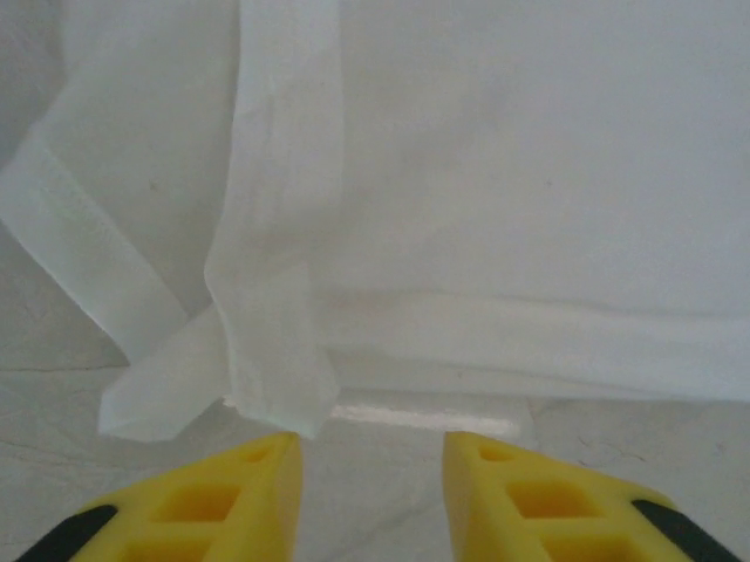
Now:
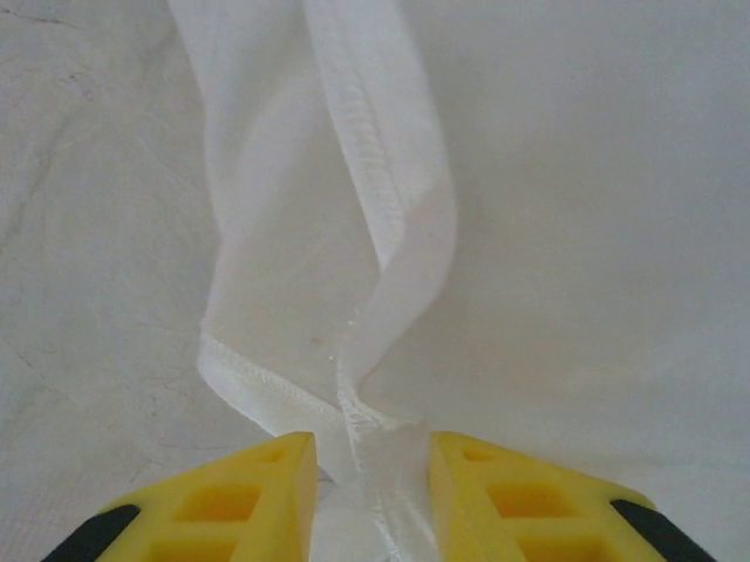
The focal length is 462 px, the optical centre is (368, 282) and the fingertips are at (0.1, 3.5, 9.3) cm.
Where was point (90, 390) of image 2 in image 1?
out of view
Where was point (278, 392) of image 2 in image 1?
[97, 236]
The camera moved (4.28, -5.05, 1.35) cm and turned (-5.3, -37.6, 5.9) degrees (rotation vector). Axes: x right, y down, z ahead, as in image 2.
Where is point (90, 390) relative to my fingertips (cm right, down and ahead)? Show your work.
Match in image 1: out of view, so can't triangulate
Estimated depth: about 18.7 cm
Right of the camera: about -11.4 cm
Down from the camera: about 4.4 cm
Offset = (right, down, depth) - fingertips = (-11.4, 4.4, 18.7) - (0.1, 3.5, 9.3) = (-11.5, 0.9, 9.4) cm
Would closing now pinch that exact spot? no
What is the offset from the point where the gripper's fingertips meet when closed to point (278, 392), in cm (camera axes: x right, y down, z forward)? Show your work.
Match in image 1: (97, 236)
Lens distortion: small
With the camera's turn undone = (97, 236) rotated by (5.3, 37.6, -5.9) degrees = (420, 210)
Parallax in y = 210 - 392 = -182 px
Pixels from centre = 210 - 282 = -72 px
Depth = (focal length * move down - pixels from centre * move ahead) / parallax = (462 * (-5.05) - (-72) * 1.35) / (-182) = (-2333.1 - (-97.2)) / (-182) = -2235.9 / (-182) = 12.3 cm
Right of the camera = (x - centre x) * depth / focal length = (278 - 368) * 12.3 / 462 = -2.4 cm
Down from the camera = (y - centre y) * depth / focal length = (392 - 282) * 12.3 / 462 = 2.9 cm
Offset = (right, down, depth) - fingertips = (-2.4, 2.9, 12.3) - (0.1, 3.5, 9.3) = (-2.5, -0.6, 3.0) cm
Would closing now pinch that exact spot? no
